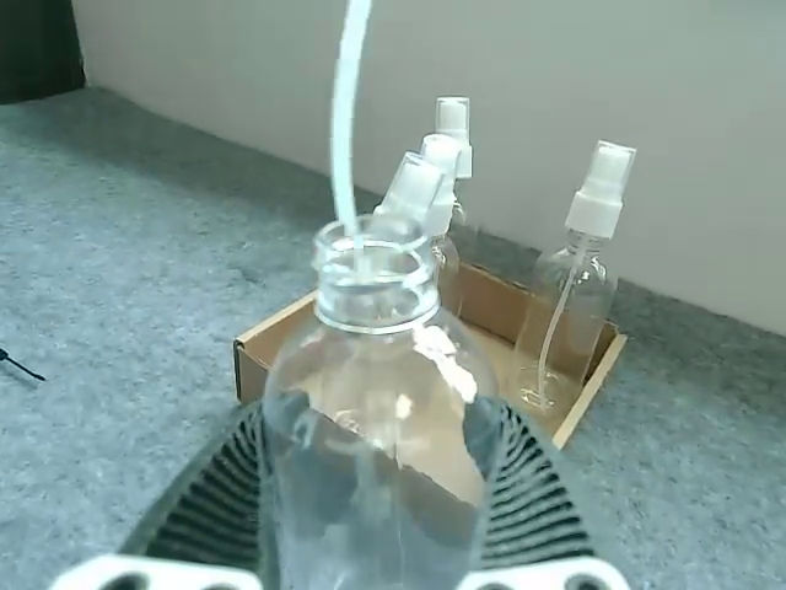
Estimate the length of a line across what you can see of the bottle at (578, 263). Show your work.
Actual size ≈ 15.0 cm
Edge pixels: (541, 413), (609, 142)
Size in pixels = √((609 − 541)² + (413 − 142)²) = 279 px
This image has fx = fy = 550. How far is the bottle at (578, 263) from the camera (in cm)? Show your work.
Depth = focal length × actual size ÷ size in pixels = 550 × 15.0 ÷ 279 = 29.6 cm
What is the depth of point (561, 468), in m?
0.095
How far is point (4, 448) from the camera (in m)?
0.254
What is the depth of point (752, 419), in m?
0.327
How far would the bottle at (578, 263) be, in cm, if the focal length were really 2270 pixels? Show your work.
Depth = focal length × actual size ÷ size in pixels = 2270 × 15.0 ÷ 279 = 122.0 cm
